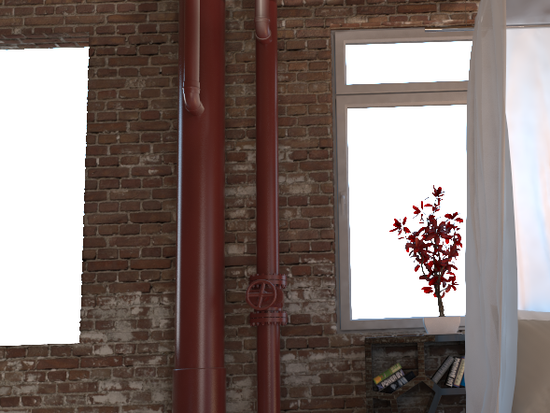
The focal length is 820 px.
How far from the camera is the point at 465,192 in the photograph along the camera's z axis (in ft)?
15.3

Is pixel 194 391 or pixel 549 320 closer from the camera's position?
pixel 549 320

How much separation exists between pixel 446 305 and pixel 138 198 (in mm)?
1849

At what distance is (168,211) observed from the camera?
4787 mm

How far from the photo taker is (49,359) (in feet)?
15.5

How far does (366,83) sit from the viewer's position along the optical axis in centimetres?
487

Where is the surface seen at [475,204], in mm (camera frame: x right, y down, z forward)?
(762, -10, 3071)

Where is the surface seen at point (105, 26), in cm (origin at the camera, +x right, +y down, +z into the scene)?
(-99, -105, 505)

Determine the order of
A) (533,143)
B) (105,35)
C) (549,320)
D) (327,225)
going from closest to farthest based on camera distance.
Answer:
(549,320) < (533,143) < (327,225) < (105,35)

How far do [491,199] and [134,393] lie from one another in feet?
8.30

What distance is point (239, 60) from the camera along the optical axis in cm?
490

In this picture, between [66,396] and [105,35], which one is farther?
[105,35]

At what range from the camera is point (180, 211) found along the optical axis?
4.48m

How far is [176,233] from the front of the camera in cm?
476

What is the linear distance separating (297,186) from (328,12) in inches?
41.7

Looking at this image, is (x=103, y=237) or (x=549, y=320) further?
(x=103, y=237)

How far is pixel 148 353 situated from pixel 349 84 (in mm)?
1910

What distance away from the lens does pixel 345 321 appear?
4598 millimetres

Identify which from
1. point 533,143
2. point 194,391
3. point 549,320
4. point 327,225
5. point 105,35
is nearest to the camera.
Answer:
point 549,320

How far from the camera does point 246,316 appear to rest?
15.1ft

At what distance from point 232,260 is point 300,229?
411 millimetres

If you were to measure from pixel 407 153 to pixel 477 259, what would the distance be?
179 centimetres

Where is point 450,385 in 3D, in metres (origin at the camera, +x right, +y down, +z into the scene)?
(0.90, 0.91, 4.11)
